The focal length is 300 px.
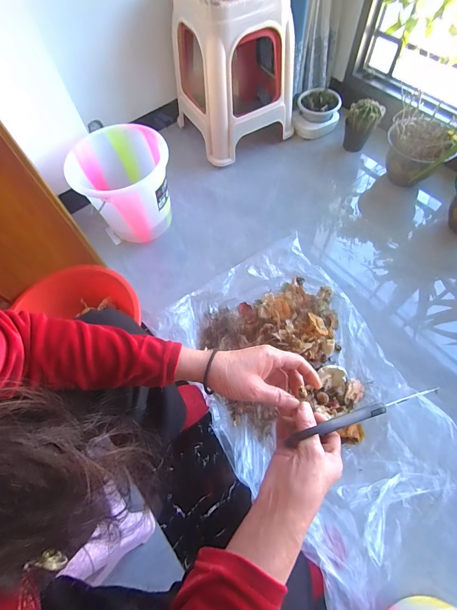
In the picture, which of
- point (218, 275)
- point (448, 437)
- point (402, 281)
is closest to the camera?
point (448, 437)

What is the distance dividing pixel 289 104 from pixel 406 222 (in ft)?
2.33

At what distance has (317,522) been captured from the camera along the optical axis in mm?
637

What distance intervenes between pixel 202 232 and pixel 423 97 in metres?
0.89

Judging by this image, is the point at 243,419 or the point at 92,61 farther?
the point at 92,61

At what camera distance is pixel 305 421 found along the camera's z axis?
1.070 feet

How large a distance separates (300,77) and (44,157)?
1.06 metres

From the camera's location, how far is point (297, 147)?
1274 mm

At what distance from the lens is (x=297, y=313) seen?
870 mm

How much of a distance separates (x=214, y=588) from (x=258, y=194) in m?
1.14

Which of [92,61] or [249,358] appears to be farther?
[92,61]

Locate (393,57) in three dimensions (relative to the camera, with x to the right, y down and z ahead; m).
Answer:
(0.635, -0.952, 1.152)

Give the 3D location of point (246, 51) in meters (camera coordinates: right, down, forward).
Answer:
(0.074, -1.039, 1.231)

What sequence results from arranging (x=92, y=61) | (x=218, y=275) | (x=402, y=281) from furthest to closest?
(x=402, y=281)
(x=92, y=61)
(x=218, y=275)

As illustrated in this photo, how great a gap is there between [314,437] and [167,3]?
53.48 inches

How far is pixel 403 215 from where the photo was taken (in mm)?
1313

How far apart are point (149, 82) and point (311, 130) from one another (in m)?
0.68

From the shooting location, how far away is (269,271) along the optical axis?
0.97m

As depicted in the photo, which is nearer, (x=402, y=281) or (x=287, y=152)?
(x=287, y=152)

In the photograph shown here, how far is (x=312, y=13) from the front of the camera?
3.629 ft

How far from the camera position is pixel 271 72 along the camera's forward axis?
4.079 ft

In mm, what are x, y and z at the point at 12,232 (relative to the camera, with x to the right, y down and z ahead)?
(-515, -173, 718)

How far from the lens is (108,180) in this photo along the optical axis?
3.003 feet
